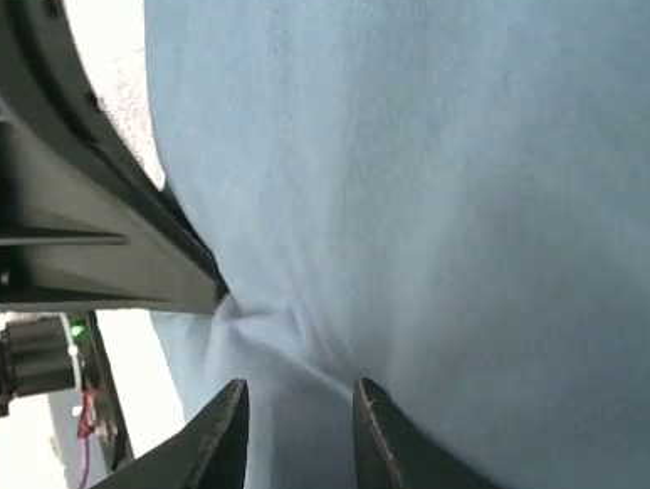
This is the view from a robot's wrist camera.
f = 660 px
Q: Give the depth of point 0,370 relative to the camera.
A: 470 millimeters
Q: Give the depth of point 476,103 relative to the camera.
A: 113 millimeters
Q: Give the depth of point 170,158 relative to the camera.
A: 208 millimeters
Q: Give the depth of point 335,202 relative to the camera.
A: 146 millimeters
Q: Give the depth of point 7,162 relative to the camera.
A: 205 millimeters
